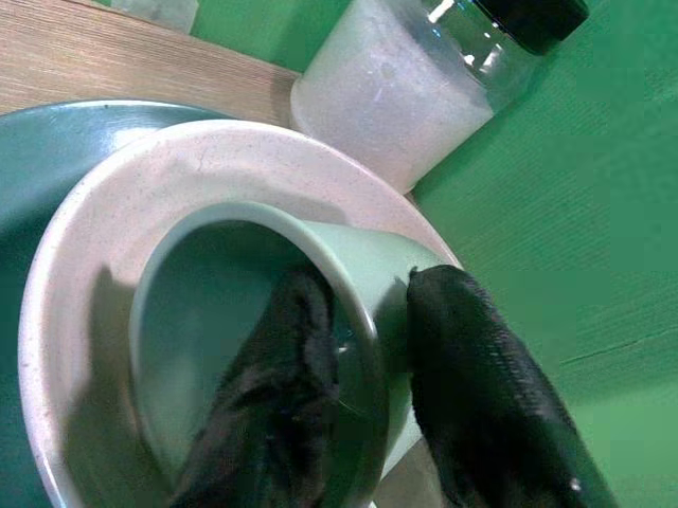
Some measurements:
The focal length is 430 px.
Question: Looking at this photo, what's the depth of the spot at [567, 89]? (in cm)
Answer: Approximately 24.8 cm.

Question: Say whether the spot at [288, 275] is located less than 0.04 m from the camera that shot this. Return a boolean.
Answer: False

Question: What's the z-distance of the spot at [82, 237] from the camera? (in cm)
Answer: I'd say 10.3 cm.

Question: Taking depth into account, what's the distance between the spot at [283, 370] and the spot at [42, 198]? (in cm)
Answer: About 12.8 cm, straight-line.

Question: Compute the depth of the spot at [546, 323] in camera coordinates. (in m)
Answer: 0.267 m from the camera.

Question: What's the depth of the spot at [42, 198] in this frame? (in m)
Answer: The spot at [42, 198] sits about 0.144 m away.

